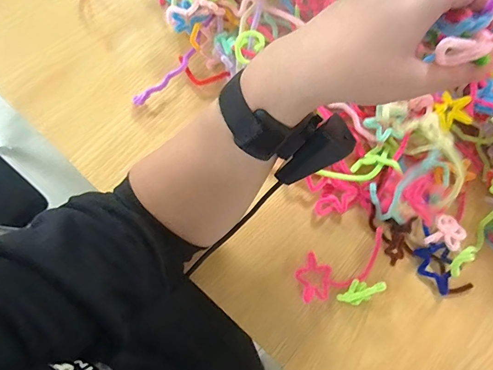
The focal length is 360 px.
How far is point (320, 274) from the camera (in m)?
0.381
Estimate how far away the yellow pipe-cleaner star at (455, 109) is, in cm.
40.1
